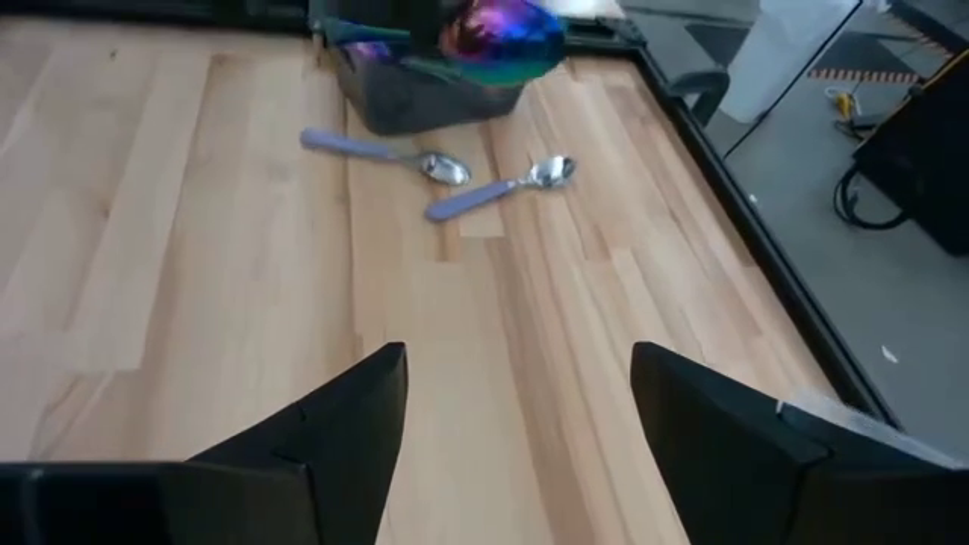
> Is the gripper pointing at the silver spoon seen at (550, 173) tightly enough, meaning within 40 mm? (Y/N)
N
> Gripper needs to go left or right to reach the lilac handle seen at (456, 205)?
left
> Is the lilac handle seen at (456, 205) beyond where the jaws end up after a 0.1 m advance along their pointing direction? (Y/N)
Y
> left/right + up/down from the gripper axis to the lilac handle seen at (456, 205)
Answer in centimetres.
left: 3.5 / down: 4.4
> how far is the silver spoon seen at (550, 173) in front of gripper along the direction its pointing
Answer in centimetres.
41.2
